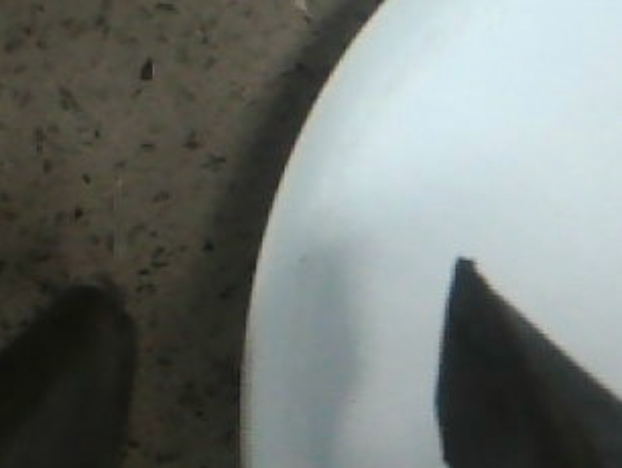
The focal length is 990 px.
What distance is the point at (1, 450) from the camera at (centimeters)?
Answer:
about 8.6 cm
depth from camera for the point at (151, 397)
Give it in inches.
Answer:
about 6.0 in
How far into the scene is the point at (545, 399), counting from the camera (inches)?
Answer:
about 3.8 in
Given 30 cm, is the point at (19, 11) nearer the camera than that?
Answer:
yes
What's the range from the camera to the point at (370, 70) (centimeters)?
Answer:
about 15.0 cm
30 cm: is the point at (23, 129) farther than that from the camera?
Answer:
no
